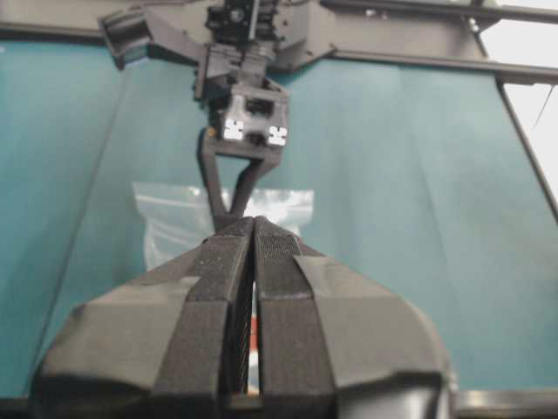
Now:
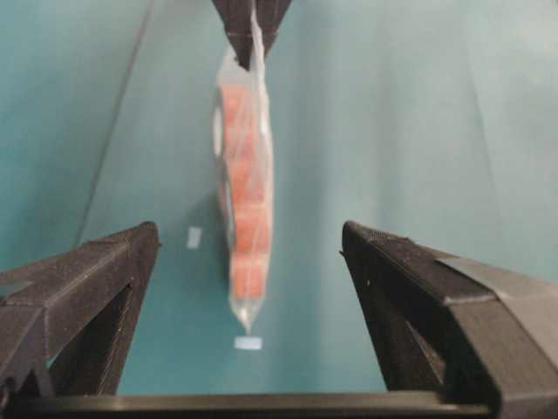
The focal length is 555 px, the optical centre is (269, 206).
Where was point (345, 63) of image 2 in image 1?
[301, 153]
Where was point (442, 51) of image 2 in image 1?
[391, 138]
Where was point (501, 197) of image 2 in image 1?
[455, 275]
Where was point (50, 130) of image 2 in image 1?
[15, 230]
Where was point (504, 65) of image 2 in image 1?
[449, 149]
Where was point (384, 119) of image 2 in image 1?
[339, 204]
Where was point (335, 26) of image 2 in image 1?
[290, 119]
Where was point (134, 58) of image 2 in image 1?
[99, 157]
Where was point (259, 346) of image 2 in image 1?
out of view
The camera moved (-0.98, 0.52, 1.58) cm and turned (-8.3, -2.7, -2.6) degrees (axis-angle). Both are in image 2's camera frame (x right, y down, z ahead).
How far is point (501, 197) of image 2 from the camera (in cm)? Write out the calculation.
In image 1: (455, 275)
Lens distortion: small
Without the rotation = (455, 275) rotated by (8.3, 2.7, 2.6) degrees = (481, 204)
Disparity in x = 481 - 501 = -20 px
Pixels from centre = 481 - 269 = 212 px
Depth = (focal length × move right - pixels from centre × move ahead) / disparity = (555 × (-0.98) - 212 × 1.58) / (-20) = (-543.9 - 334.96) / (-20) = -878.86 / (-20) = 43.9 cm
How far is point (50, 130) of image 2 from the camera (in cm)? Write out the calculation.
In image 1: (15, 230)
Lens distortion: small
Without the rotation = (15, 230) rotated by (8.3, 2.7, 2.6) degrees = (46, 139)
Disparity in y = 139 - 130 = 9 px, too small to triangulate
Estimated depth ≈ 44.4 cm
